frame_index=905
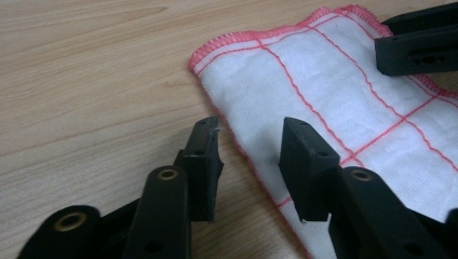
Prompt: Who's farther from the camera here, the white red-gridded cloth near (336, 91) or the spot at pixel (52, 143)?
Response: The white red-gridded cloth near (336, 91)

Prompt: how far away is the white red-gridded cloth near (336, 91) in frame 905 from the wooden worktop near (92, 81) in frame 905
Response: 13cm

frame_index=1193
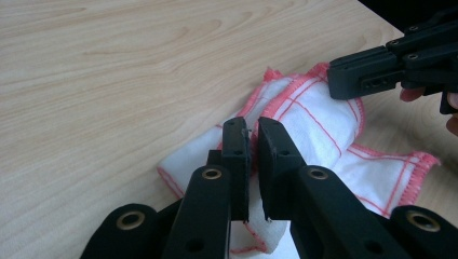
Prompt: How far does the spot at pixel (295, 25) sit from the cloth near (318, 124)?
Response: 19cm

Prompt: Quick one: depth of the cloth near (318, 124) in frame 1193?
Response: 15cm

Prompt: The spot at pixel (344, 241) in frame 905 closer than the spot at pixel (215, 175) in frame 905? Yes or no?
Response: Yes

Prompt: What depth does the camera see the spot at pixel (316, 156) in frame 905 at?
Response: 7cm

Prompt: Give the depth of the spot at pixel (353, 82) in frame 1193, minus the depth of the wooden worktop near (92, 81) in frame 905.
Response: 4cm

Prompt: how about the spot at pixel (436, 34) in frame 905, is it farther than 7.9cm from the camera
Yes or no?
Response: Yes

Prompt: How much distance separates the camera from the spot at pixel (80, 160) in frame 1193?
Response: 14cm

